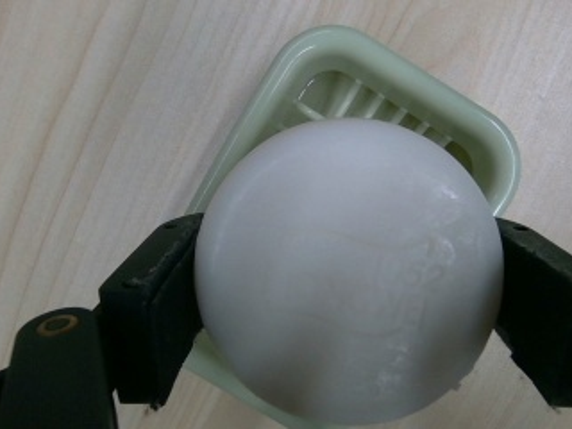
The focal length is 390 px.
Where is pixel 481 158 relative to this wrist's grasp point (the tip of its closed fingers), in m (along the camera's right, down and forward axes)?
(0.046, -0.025, 0.006)

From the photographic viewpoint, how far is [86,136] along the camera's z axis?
16.0 cm

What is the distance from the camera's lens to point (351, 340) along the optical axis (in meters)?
0.073

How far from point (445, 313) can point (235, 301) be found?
4.1cm

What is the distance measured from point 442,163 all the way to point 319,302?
3.6 centimetres

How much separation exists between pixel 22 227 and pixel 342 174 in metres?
0.156

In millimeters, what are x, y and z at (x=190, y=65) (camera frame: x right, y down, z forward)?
(-37, -58, 152)

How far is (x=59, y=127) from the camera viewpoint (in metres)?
0.161

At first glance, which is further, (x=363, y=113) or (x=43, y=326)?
(x=363, y=113)

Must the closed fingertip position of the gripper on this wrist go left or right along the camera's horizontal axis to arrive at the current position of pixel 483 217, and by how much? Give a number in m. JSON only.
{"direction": "right", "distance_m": 0.023}

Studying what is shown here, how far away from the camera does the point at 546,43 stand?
0.452 feet

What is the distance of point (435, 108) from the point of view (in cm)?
11.8

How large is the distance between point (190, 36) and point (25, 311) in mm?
136

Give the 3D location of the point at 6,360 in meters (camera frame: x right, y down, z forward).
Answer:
(-0.124, 0.065, 0.177)

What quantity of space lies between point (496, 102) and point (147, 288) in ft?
0.455

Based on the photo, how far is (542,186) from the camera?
144 millimetres

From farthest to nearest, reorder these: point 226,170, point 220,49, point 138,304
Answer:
point 220,49
point 226,170
point 138,304

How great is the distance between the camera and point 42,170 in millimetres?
164

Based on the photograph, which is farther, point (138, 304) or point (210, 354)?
point (210, 354)

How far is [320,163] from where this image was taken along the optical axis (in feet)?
0.238

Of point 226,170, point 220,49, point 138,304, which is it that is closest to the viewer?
point 138,304

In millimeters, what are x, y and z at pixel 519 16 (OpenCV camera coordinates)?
(86, -73, 138)

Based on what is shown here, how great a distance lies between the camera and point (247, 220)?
75mm

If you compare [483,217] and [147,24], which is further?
[147,24]

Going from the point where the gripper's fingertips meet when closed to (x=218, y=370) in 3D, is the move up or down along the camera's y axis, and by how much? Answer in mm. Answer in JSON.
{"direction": "down", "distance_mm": 45}

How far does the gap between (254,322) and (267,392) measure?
1.5 cm

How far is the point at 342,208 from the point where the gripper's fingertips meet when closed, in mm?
43
